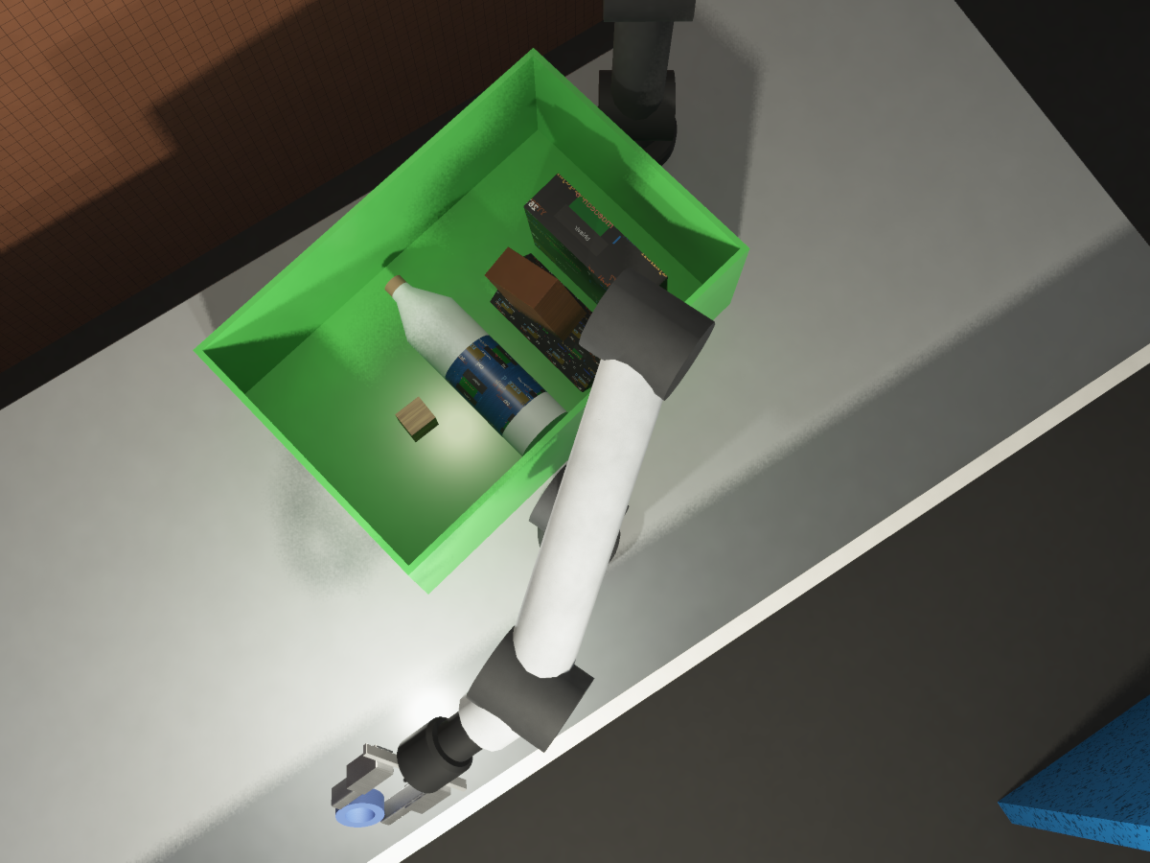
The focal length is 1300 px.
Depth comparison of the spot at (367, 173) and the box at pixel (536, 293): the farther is the spot at (367, 173).
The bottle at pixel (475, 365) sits 1.77 m from the camera.
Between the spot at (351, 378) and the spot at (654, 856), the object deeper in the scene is the spot at (654, 856).
